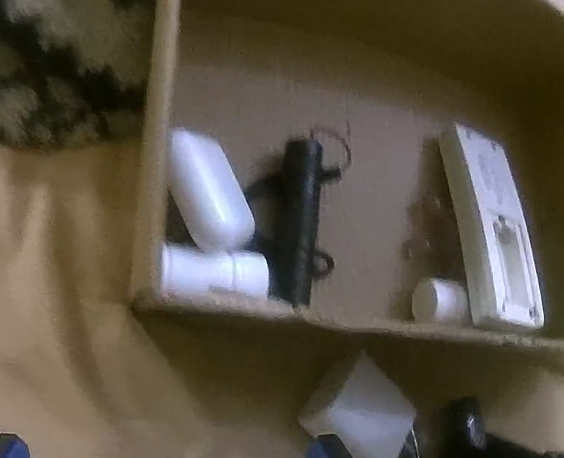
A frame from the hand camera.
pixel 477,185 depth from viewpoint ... 0.246 m.
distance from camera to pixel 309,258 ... 0.215 m.
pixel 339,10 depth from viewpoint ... 0.247 m.
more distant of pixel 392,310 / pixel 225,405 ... Pixel 392,310.
